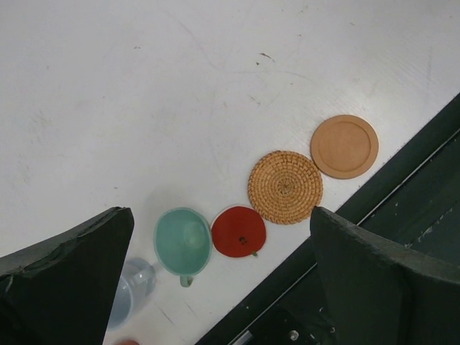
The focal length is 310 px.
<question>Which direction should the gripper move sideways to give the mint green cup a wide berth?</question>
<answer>right</answer>
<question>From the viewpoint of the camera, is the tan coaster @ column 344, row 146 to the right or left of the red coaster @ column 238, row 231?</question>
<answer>right</answer>
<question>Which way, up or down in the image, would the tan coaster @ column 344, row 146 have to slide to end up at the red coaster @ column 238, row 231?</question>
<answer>down</answer>
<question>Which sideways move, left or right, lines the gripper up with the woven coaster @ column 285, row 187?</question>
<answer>right</answer>
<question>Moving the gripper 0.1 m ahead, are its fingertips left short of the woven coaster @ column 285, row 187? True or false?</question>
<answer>true</answer>
